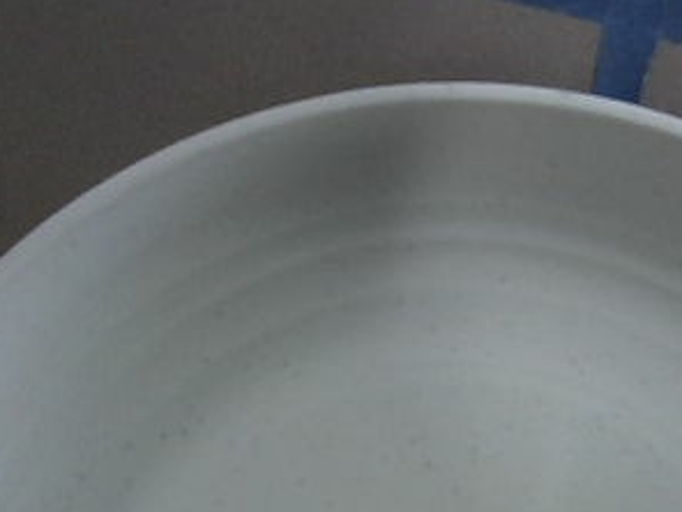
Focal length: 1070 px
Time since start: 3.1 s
<question>distance from point 395,280 to the plate at pixel 349,427?</question>
<answer>2.6 cm.</answer>
<question>How far away does point 390,42 sit from the point where this was shot?</question>
<answer>19.7 cm.</answer>
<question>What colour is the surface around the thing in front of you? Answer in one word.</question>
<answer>Brownish-grey</answer>
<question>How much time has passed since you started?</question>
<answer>3.1 seconds have passed since I started.</answer>
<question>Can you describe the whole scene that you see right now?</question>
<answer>I see a close-up of a pale, round dish, like a bowl or plate, with a raised rim and faint rings and small specks on its inside. It rests on a dull grey-brown surface. Some blue strips that look like tape are in the upper right corner.</answer>
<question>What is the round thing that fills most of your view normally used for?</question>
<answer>It looks like a dish, which is normally used for holding or serving food.</answer>
<question>How far back from the lens is point 404,270?</question>
<answer>18.1 cm.</answer>
<question>What's the distance from my viewpoint to the plate at pixel 349,427?</question>
<answer>18.1 cm.</answer>
